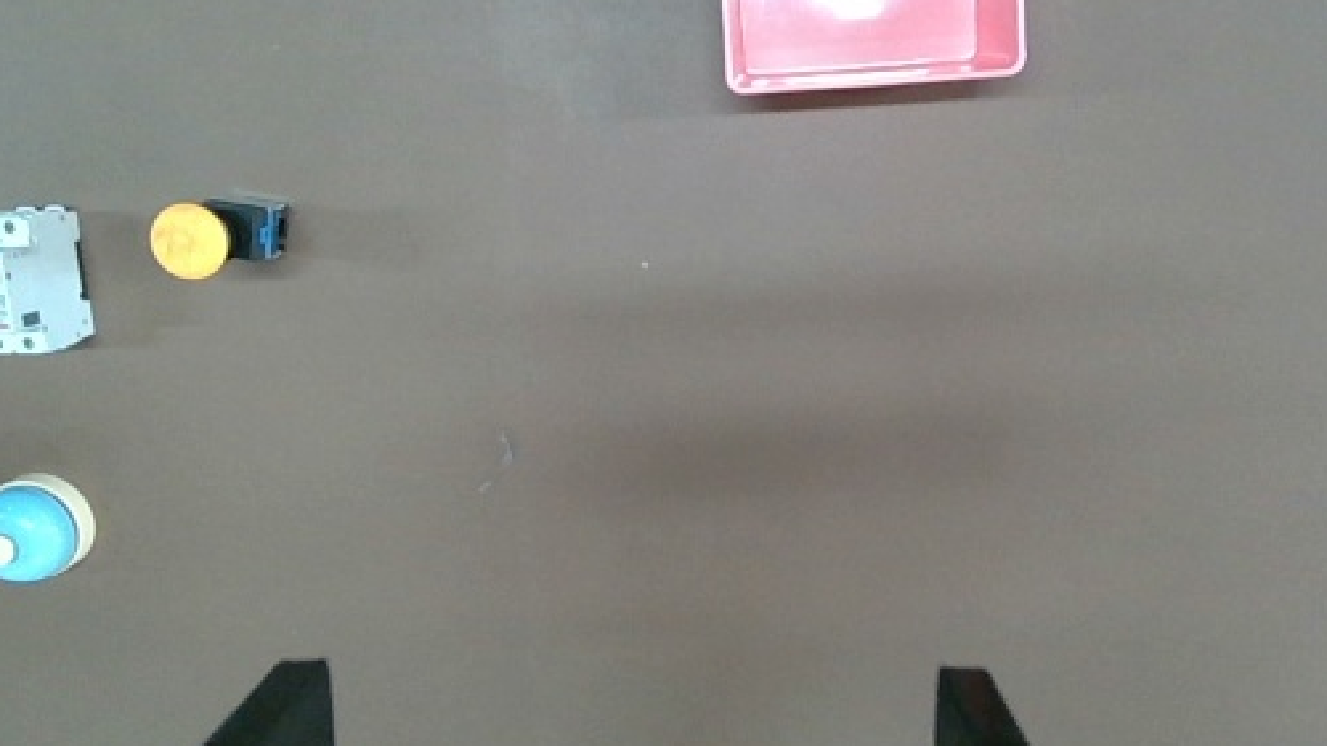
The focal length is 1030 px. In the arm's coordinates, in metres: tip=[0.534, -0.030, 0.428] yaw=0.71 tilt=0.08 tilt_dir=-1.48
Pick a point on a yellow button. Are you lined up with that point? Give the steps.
Yellow button: pixel (189, 237)
Where the gripper would land: (720, 288)
Gap right in the picture ≈ -0.265 m
Gap up in the picture ≈ 0.040 m
Picture right, in the arm's axes = (cos(yaw), sin(yaw)) = (cos(0.71), sin(0.71)) = (0.758, 0.652)
Picture up, in the arm's axes = (-sin(yaw), cos(yaw)) = (-0.652, 0.758)
Move = gap right × picture right + gap up × picture up = -0.265 × (0.758, 0.652) + 0.040 × (-0.652, 0.758) = (-0.227, -0.142) m
New position = tip + move = (0.534, -0.030) + (-0.227, -0.142) = (0.307, -0.172) m
Length of the move = √((-0.227)² + (-0.142)²) = 0.268 m
Lined up (within 0.02 m)? 0.268 ≥ 0.02, so no
